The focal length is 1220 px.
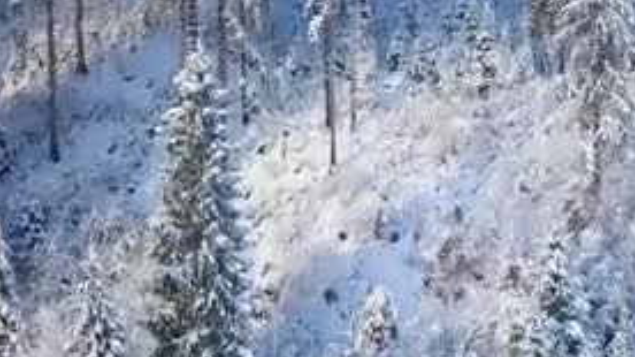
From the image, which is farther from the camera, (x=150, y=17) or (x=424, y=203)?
(x=150, y=17)

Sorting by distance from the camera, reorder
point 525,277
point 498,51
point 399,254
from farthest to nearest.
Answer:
point 498,51, point 399,254, point 525,277

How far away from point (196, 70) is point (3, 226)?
16454 mm

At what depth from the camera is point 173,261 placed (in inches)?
1520

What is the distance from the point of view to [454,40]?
5771 centimetres

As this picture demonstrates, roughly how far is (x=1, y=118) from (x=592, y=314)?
30.8 meters

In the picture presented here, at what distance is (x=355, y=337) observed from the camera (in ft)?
133

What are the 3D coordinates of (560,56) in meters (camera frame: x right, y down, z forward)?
(10.25, -5.18, 51.14)

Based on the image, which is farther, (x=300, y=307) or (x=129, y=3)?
(x=129, y=3)

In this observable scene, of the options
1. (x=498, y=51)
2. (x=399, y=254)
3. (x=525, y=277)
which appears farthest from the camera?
(x=498, y=51)

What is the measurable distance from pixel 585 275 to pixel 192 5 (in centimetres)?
2055

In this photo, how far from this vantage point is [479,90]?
2117 inches

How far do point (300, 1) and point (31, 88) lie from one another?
14365mm

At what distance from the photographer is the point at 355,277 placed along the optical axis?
4591 cm

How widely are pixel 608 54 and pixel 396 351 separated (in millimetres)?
14460

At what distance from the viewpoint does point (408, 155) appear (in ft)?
167

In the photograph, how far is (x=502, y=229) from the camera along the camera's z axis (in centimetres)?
4600

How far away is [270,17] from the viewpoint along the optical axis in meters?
60.9

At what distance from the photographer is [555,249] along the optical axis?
128 feet

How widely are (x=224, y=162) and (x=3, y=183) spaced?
18.6 m

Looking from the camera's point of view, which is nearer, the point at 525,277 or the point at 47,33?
the point at 525,277

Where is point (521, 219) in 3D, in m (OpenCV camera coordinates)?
(7.79, 1.58, 46.36)

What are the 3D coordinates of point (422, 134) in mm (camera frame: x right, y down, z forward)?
(4442, -1860, 51827)
